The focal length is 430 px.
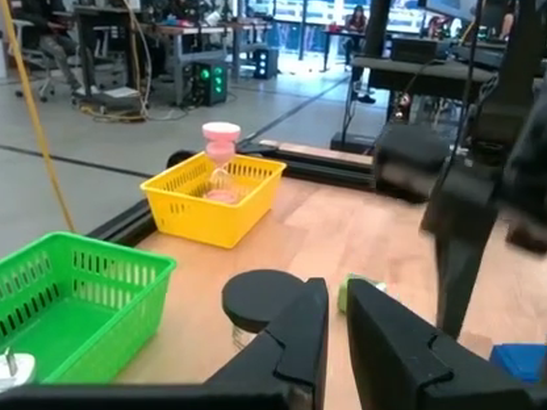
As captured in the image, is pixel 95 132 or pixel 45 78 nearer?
pixel 95 132

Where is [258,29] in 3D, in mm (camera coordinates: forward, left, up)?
(4507, 152, 1830)

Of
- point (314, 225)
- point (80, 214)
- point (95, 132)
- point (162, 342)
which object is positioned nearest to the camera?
point (162, 342)

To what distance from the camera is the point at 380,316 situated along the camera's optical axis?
0.264 ft

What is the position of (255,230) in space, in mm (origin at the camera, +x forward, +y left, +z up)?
(487, 20, -30)

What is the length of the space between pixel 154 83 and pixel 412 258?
4.120m

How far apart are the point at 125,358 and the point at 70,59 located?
4.424m

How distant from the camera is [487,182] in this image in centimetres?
18.7

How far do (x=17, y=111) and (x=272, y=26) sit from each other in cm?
252.4

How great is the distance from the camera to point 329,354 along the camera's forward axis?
1.034 ft

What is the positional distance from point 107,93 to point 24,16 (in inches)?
34.94

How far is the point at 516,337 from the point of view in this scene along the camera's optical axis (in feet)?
1.119

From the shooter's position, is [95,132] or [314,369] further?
[95,132]

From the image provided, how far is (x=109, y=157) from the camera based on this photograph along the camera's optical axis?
117.22 inches

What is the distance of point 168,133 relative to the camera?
11.629 ft

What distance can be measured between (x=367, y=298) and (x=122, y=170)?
2.855 m

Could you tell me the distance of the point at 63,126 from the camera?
3552mm

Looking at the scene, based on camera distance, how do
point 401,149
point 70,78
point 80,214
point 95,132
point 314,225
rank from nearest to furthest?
point 401,149 < point 314,225 < point 80,214 < point 95,132 < point 70,78

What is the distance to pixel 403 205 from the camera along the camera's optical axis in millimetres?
579

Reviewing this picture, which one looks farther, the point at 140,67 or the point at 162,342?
the point at 140,67

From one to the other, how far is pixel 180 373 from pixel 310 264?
179 millimetres

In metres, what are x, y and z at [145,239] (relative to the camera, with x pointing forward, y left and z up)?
(0.454, 0.134, -0.037)

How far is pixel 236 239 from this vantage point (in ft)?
1.470
